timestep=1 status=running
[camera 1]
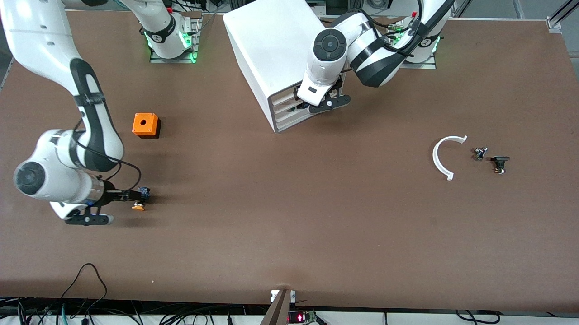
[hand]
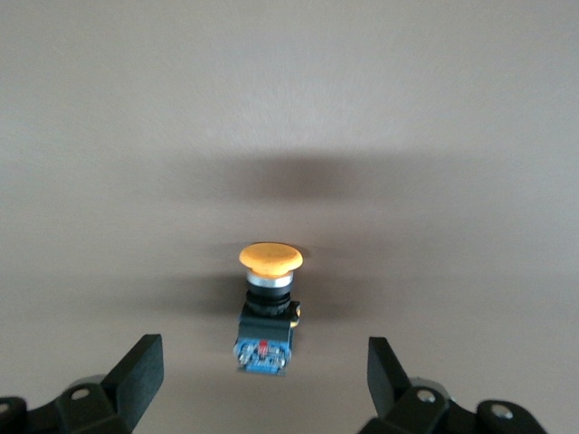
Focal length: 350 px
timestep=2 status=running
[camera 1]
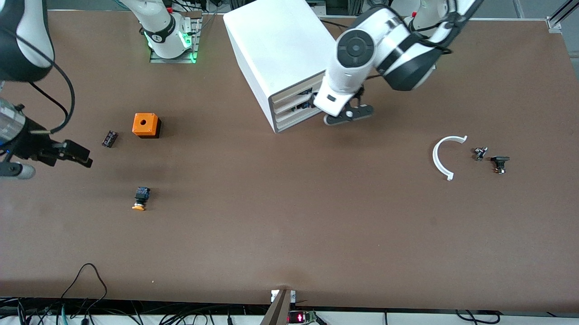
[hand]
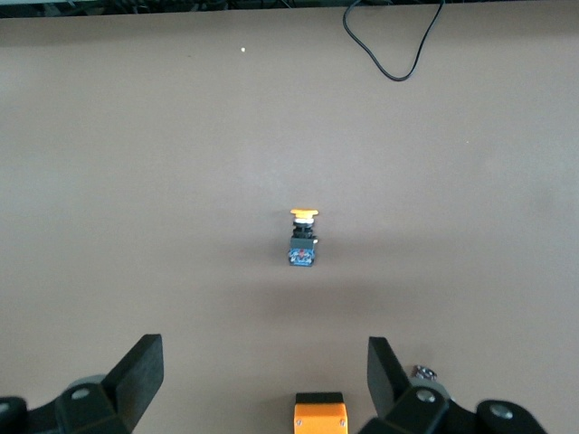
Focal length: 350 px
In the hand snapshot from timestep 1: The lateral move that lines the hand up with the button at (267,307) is 4 millimeters to the left.
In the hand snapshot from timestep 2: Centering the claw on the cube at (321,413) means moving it 54 millimeters to the right and 243 millimeters down.
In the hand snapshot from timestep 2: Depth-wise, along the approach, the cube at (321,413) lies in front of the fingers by 286 millimeters.
